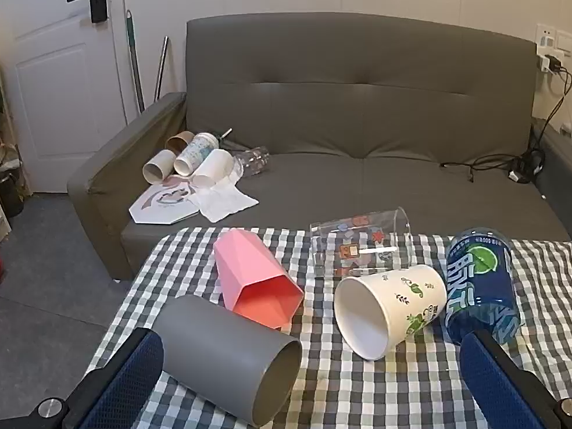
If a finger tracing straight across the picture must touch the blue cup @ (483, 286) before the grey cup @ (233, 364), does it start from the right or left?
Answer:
Right.
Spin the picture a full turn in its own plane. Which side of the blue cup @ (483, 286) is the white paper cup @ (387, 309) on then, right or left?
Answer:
Left.
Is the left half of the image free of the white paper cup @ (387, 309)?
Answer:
Yes.
